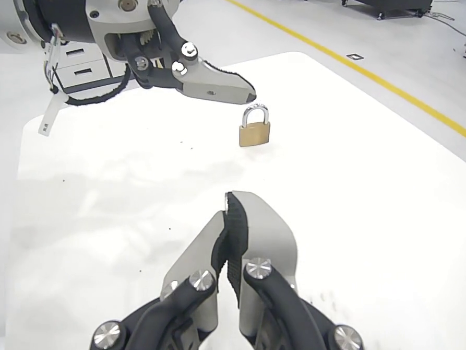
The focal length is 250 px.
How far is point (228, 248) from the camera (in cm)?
10.6
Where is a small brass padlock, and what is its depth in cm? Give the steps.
Pixel: (255, 132)
Edges: (241, 125), (270, 125)
Size in the image = 270 - 241 = 29 px
Real size ≈ 4.1 cm
Distance from the camera = focal length * real size / size in the image = 250 * 4.1 / 29 = 35.3 cm
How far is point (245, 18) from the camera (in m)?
2.857
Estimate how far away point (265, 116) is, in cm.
34.2
